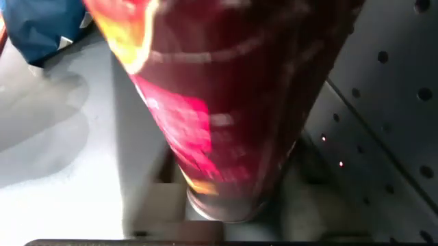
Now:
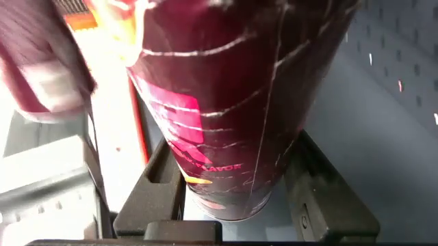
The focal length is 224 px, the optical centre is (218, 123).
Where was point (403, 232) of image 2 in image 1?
out of view
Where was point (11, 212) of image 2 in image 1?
out of view
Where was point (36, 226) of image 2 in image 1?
out of view
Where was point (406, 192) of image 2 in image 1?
out of view
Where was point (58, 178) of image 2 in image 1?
out of view
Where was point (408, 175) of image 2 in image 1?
out of view
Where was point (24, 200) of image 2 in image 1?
out of view
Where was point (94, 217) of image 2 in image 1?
out of view
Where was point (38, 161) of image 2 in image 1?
out of view
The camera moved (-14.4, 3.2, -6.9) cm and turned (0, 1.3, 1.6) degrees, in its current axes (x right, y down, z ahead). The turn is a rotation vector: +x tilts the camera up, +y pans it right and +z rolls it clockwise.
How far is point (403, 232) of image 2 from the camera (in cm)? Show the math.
Match in image 1: out of view, so can't triangulate
Depth by eye ~ 18.6 cm
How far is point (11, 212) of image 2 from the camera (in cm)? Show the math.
Match in image 1: out of view, so can't triangulate
Depth by eye ~ 34.4 cm
